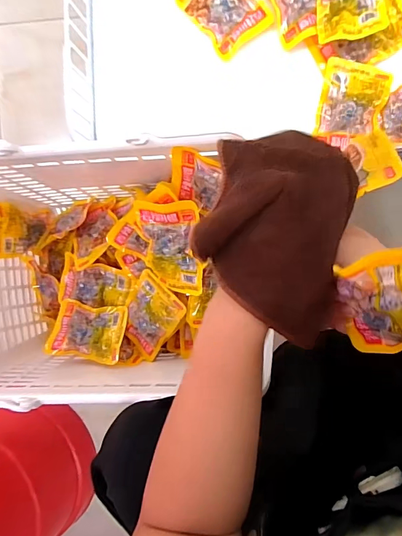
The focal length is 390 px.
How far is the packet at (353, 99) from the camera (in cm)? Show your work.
Edges: (344, 59), (328, 140)
Real size ≈ 10.6 cm
Size in pixels = √((344 − 328)² + (140 − 59)²) = 83 px
Depth = focal length × real size / size in pixels = 390 × 10.6 / 83 = 49.8 cm
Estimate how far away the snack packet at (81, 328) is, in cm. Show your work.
Edges: (54, 324), (123, 337)
Real size ≈ 10.5 cm
Size in pixels = √((123 − 54)² + (337 − 324)²) = 70 px
Depth = focal length × real size / size in pixels = 390 × 10.5 / 70 = 58.5 cm
